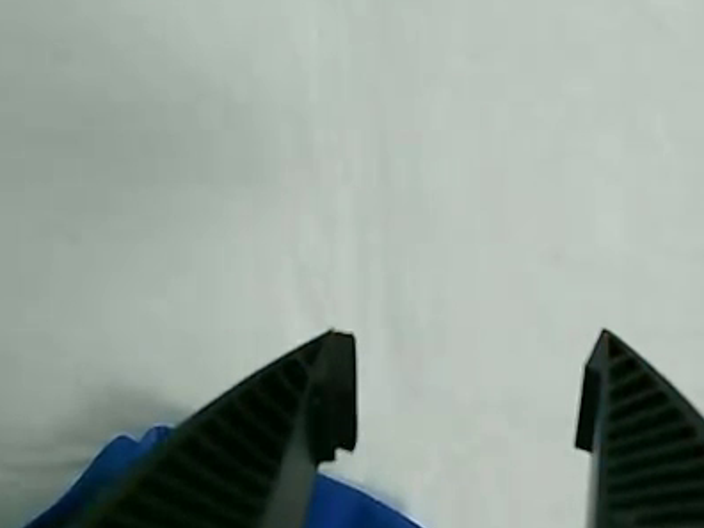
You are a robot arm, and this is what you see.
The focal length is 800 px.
Please verify whether the lens is less than 32 cm from pixel x=418, y=66. (Y/N) Y
what depth is pixel x=15, y=107 at 23.2 cm
How far is pixel x=552, y=191 from where the picture was taken? 21.0 cm
Give me the range from the camera to pixel x=367, y=511. 22.5 cm
